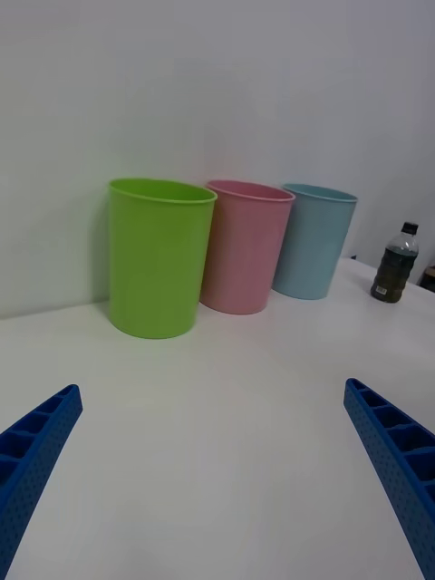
Operator: Is the green bin at 159,256 further away from the camera than the pink bin at 245,246? Answer yes or no.
Robot: no
Operator: What's the camera's distance to the point at 131,369 (centimeters)?
Robot: roughly 47.2 cm
Operator: How far is the light blue bin at 313,240 from where the picture was taken (centimeters)?
Robot: roughly 68.0 cm
